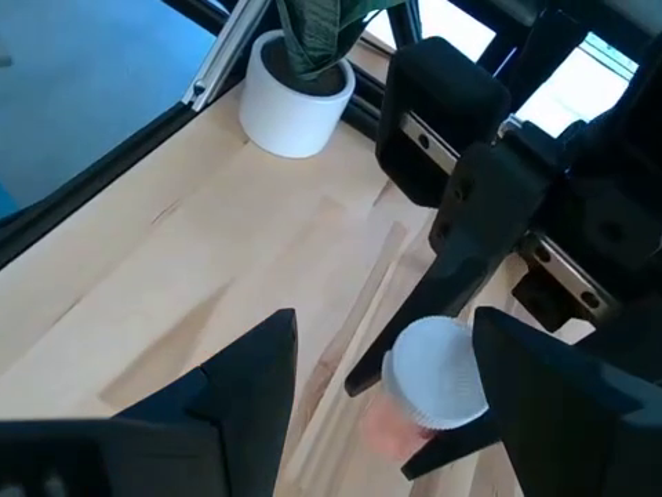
Input: Horizontal direction for moving the potted plant to the white cap at (432, 384)? (left/right)
Output: Right
Input: Toward the potted plant: does the white cap at (432, 384) go closer to the camera or farther from the camera?
Output: Farther
Input: In the photo, compared with the white cap at (432, 384), is the potted plant down or up?
Output: Up
